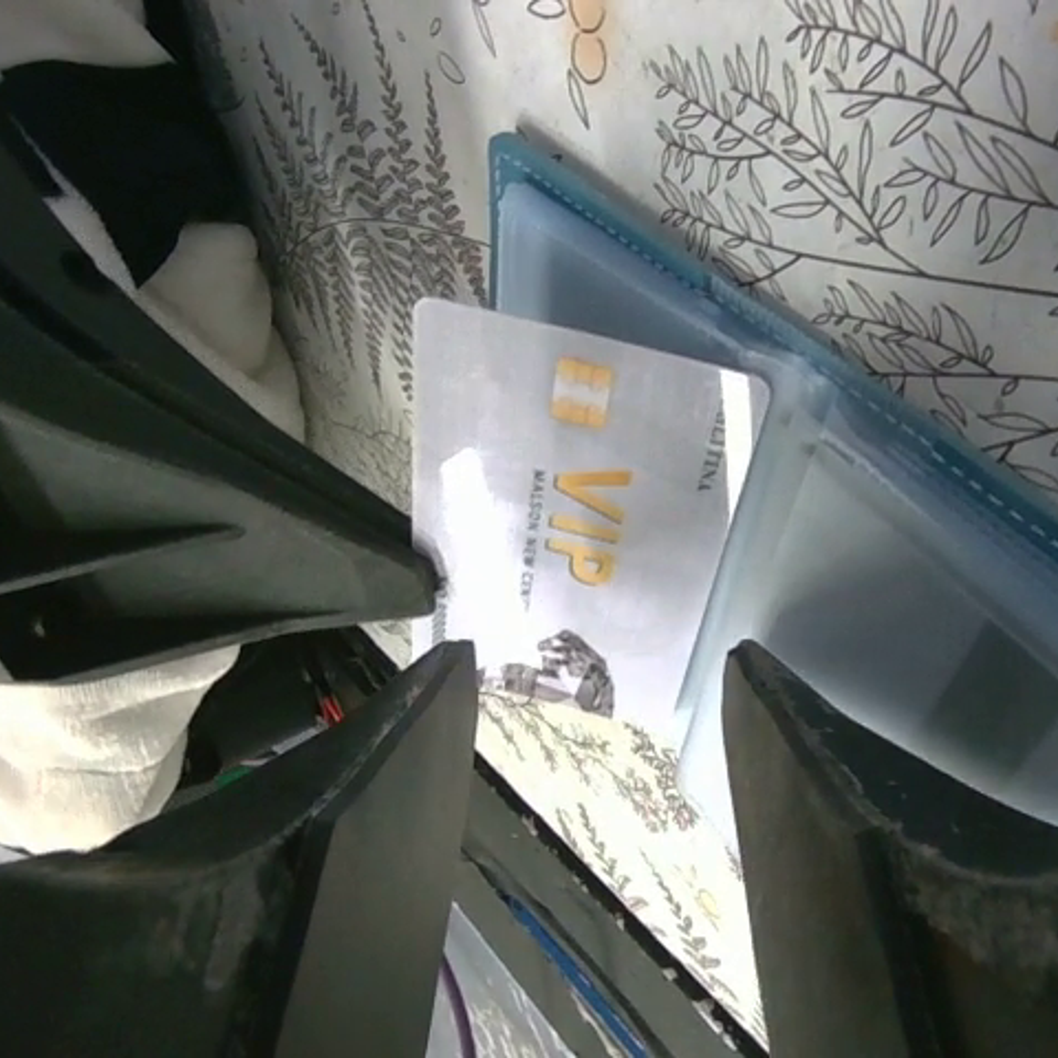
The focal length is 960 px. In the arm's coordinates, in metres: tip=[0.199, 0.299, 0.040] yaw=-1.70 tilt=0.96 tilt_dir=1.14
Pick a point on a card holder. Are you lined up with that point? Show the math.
Card holder: pixel (966, 618)
Where the gripper would land, going straight down: (711, 598)
Offset right in the picture ≈ 0.042 m
Offset up in the picture ≈ 0.023 m, ignoring height (the point only appears below the landing spot because of the viewpoint)
Picture right, in the arm's axes = (cos(yaw), sin(yaw)) = (cos(-1.70), sin(-1.70)) = (-0.129, -0.992)
Picture up, in the arm's axes = (-sin(yaw), cos(yaw)) = (0.992, -0.129)
Move = offset right * picture right + offset up * picture up = 0.042 * (-0.129, -0.992) + 0.023 * (0.992, -0.129) = (0.017, -0.045) m
New position = tip + move = (0.199, 0.299) + (0.017, -0.045) = (0.216, 0.254) m
Length of the move = sqrt(0.017^2 + (-0.045)^2) = 0.048 m
Lined up (within 0.02 m)? 0.048 >= 0.02, so no
